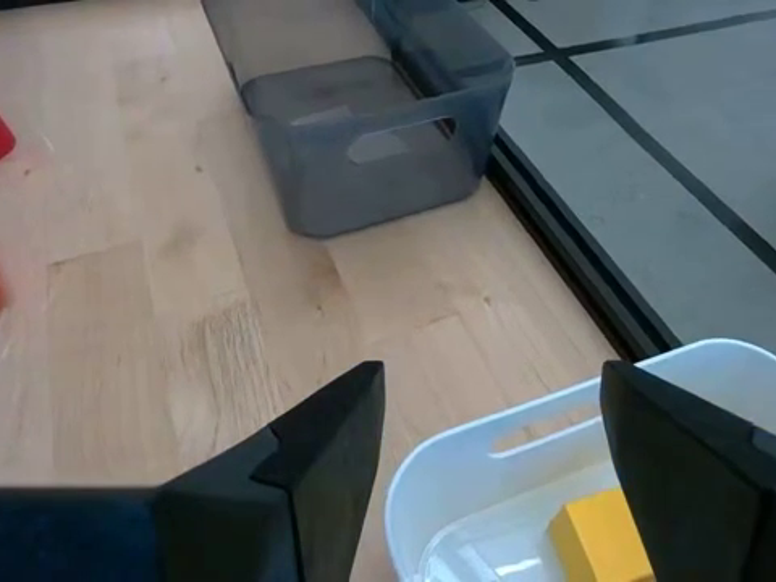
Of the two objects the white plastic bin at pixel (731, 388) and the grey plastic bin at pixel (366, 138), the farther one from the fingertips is the grey plastic bin.
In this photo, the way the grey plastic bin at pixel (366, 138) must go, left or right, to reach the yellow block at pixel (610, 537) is right.
